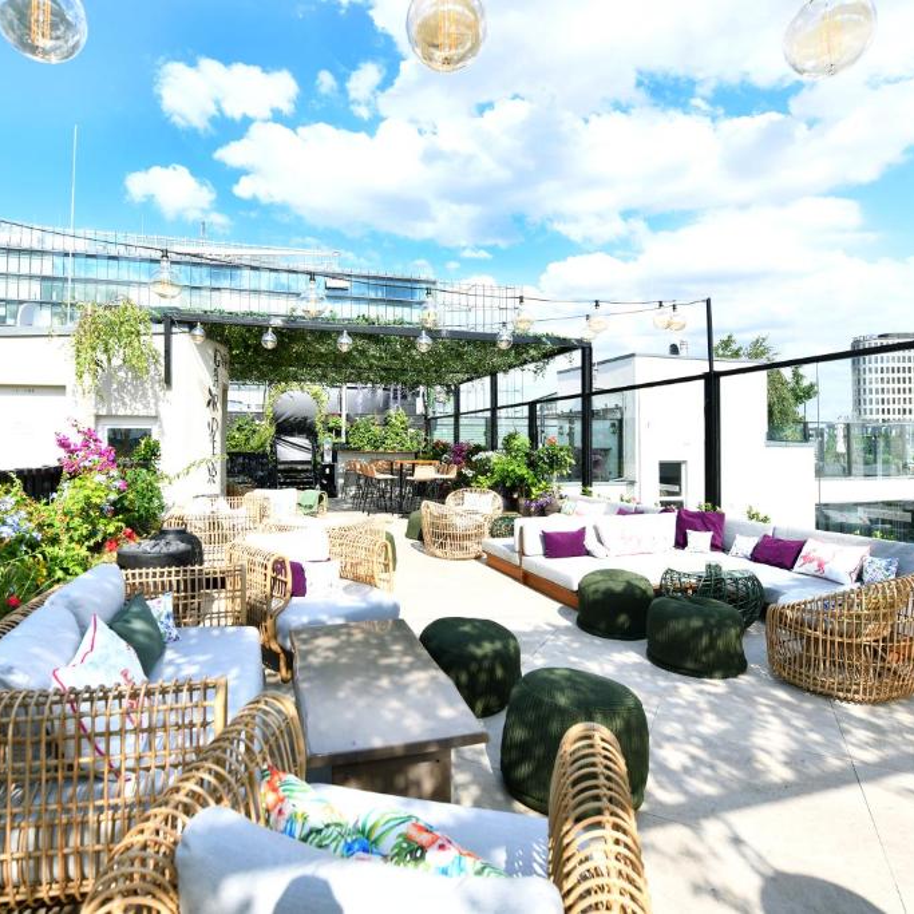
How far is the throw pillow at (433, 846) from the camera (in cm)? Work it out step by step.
Edge pixels: (363, 838), (500, 869)
Real size: about 35.0 cm
Size in the image = sqrt((500 - 363)^2 + (869 - 838)^2) = 140 px
Focal length: about 580 px
Distance = focal length * real size / size in the image = 580 * 35.0 / 140 = 145.0 cm
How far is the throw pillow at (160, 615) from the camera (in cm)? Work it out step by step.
Edge pixels: (158, 596), (174, 641)
Real size: about 32.3 cm
Size in the image = sqrt((174 - 158)^2 + (641 - 596)^2) = 48 px
Distance = focal length * real size / size in the image = 580 * 32.3 / 48 = 390.3 cm
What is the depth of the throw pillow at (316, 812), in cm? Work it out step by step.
Edge pixels: (260, 786), (371, 852)
Real size: about 33.5 cm
Size in the image = sqrt((371 - 260)^2 + (852 - 786)^2) = 129 px
Distance = focal length * real size / size in the image = 580 * 33.5 / 129 = 150.6 cm
